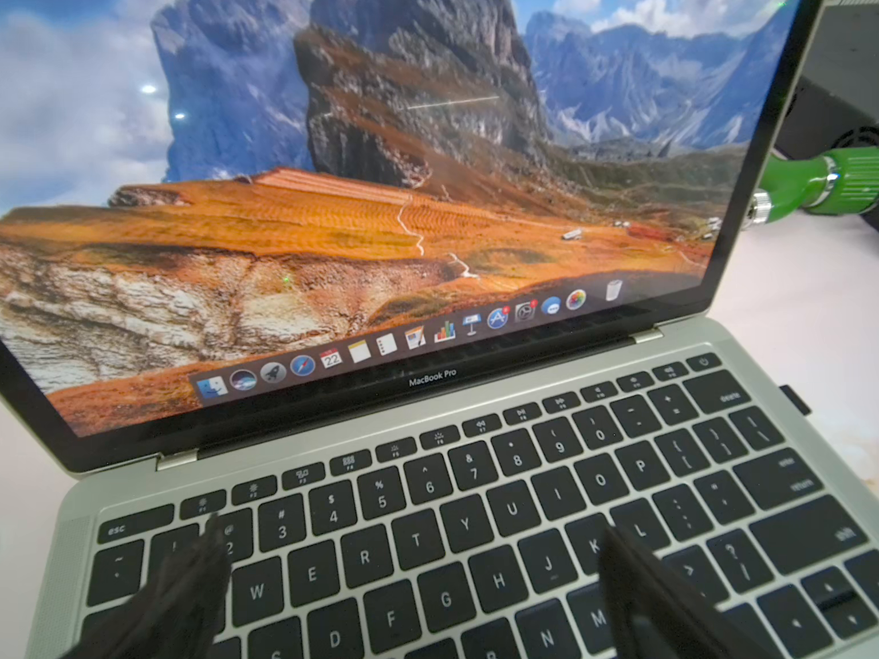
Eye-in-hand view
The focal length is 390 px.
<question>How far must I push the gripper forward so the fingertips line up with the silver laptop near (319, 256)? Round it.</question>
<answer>The silver laptop near (319, 256): 7 centimeters.</answer>
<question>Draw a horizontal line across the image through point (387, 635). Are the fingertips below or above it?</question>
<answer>The fingertips appear above point (387, 635) in the image.</answer>
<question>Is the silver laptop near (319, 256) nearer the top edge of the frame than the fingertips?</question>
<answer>Yep.</answer>
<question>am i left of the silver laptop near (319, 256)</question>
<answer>Nope.</answer>
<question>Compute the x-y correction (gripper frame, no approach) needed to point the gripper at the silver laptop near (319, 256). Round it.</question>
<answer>Shift 3 centimeters left and 5 centimeters up.</answer>
